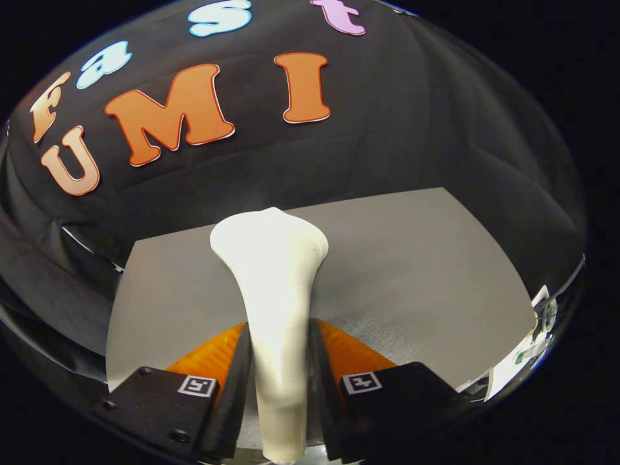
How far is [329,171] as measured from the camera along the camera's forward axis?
83.6 centimetres

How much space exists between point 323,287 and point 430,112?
3.468 feet

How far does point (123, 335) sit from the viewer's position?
0.144m

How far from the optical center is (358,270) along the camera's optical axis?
0.216 meters

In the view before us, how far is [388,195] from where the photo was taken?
309 millimetres

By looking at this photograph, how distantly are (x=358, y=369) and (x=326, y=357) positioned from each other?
0.020m

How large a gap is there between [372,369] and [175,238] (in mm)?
293

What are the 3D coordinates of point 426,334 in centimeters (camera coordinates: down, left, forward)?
(10.6, -11.5, 15.5)

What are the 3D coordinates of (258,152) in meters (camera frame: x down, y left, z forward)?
(-0.317, 0.170, 0.663)

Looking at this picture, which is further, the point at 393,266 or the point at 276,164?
the point at 276,164

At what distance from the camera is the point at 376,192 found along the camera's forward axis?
1003 mm

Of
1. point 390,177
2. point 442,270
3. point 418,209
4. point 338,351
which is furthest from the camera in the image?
point 390,177

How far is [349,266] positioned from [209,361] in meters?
0.172

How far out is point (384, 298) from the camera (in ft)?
0.623

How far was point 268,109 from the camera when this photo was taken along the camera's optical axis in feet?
1.861

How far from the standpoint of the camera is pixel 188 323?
172 millimetres

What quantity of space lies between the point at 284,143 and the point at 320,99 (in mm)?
235

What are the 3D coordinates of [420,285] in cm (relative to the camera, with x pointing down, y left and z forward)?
(6.1, -11.8, 19.5)

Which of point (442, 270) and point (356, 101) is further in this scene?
point (356, 101)

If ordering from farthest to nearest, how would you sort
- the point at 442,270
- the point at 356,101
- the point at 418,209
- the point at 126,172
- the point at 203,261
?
the point at 356,101 > the point at 126,172 > the point at 418,209 > the point at 203,261 > the point at 442,270

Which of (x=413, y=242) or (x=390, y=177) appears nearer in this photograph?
(x=413, y=242)

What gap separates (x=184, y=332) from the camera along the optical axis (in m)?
0.164
